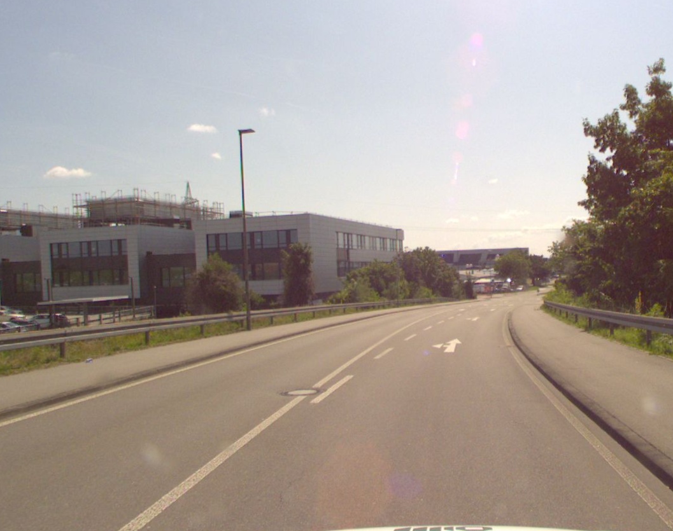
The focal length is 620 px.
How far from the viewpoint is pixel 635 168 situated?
24045 mm

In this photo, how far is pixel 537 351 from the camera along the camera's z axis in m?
14.1

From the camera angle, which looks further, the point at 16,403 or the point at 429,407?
the point at 16,403

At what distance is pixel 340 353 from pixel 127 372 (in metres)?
5.24

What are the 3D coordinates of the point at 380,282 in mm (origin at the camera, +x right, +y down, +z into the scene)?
(5344, 1928, 70008)

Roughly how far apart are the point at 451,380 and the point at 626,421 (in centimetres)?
445

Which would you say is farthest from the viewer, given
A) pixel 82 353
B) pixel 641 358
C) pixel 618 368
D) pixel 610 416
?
pixel 82 353

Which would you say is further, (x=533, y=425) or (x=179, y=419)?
(x=179, y=419)

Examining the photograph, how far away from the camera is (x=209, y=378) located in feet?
38.4

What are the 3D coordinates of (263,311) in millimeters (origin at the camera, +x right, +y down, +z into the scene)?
(-3087, 2115, 28802)

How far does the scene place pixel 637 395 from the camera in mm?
7576

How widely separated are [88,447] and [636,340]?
514 inches

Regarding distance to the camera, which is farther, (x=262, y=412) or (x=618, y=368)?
(x=618, y=368)

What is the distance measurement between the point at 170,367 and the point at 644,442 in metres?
10.2

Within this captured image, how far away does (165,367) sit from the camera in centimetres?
1309

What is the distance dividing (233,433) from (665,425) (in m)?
4.57

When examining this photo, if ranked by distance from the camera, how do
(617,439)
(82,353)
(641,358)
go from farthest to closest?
(82,353) > (641,358) > (617,439)

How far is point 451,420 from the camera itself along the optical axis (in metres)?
7.20

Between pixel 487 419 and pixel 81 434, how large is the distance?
460 centimetres

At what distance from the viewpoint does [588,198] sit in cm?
2475

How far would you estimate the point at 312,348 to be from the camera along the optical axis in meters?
17.6

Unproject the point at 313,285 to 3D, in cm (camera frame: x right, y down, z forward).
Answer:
(-137, 156, 4569)

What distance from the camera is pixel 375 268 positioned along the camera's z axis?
69.8 meters
